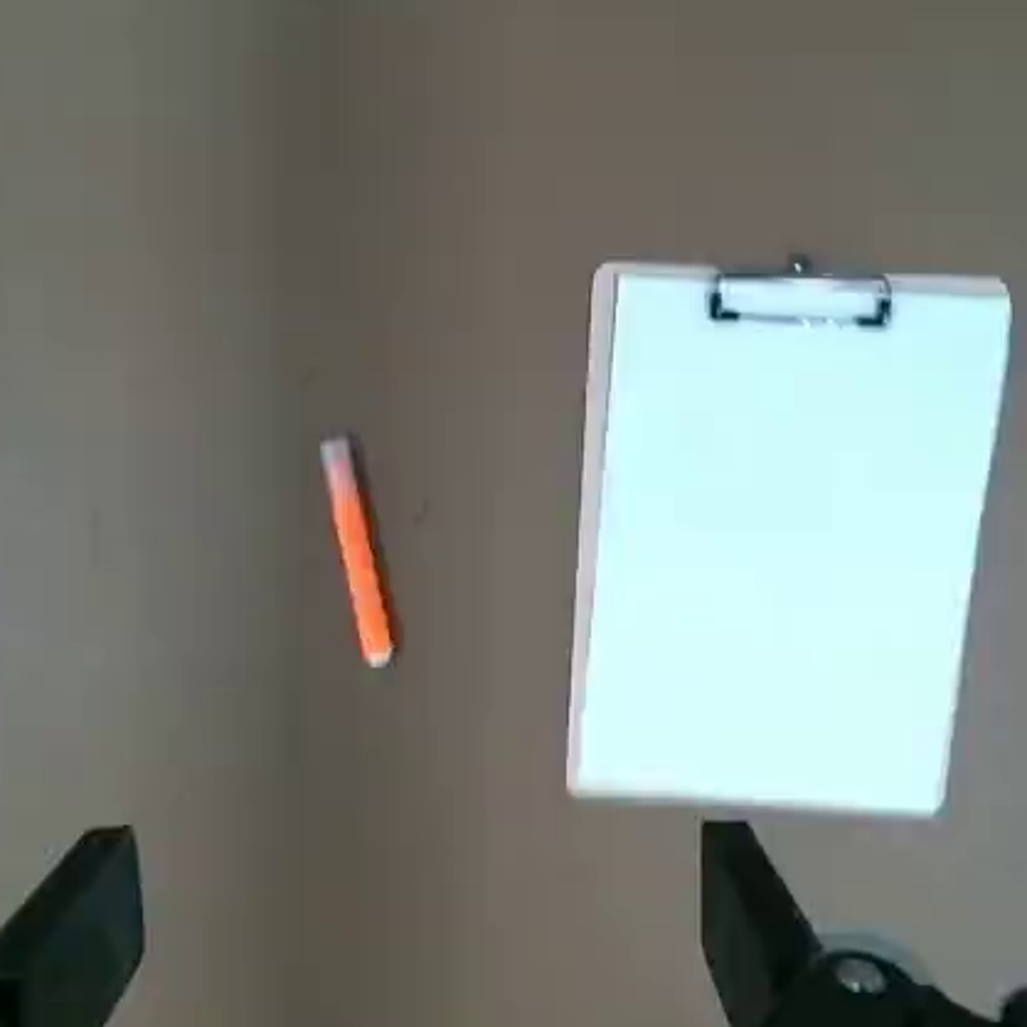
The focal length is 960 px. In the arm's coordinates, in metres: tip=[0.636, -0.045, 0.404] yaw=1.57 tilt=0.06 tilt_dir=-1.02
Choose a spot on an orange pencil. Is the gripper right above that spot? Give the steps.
Orange pencil: at (348, 513)
Spot straight below the gripper: (505, 488)
Gap right in the image ≈ -0.089 m
Gap up in the image ≈ -0.014 m
Image right, in the arm's axes = (cos(yaw), sin(yaw)) = (cos(1.57), sin(1.57)) = (0.001, 1.000)
Image up, in the arm's axes = (-sin(yaw), cos(yaw)) = (-1.000, 0.001)
Move = gap right × image right + gap up × image up = -0.089 × (0.001, 1.000) + (-0.014) × (-1.000, 0.001) = (0.014, -0.089) m
New position = tip + move = (0.636, -0.045) + (0.014, -0.089) = (0.650, -0.134) m
Distance to move = √(0.014² + (-0.089)²) = 0.090 m
Lined up (within 0.02 m)? 0.090 ≥ 0.02, so no
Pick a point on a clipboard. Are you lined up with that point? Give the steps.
Clipboard: at (791, 427)
Spot straight below the gripper: (505, 488)
Gap right in the image ≈ 0.159 m
Gap up in the image ≈ 0.033 m
Image right, in the arm's axes = (cos(yaw), sin(yaw)) = (cos(1.57), sin(1.57)) = (0.001, 1.000)
Image up, in the arm's axes = (-sin(yaw), cos(yaw)) = (-1.000, 0.001)
Move = gap right × image right + gap up × image up = 0.159 × (0.001, 1.000) + 0.033 × (-1.000, 0.001) = (-0.033, 0.159) m
New position = tip + move = (0.636, -0.045) + (-0.033, 0.159) = (0.603, 0.114) m
Distance to move = √((-0.033)² + 0.159²) = 0.162 m
Lined up (within 0.02 m)? 0.162 ≥ 0.02, so no
